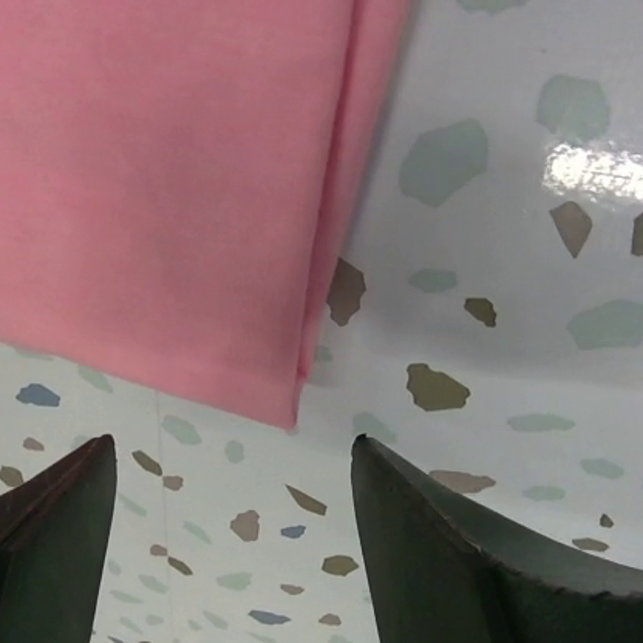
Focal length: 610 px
Must the jaws be moved left so they line up with the cloth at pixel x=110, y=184?
A. No
B. Yes
=> B. Yes
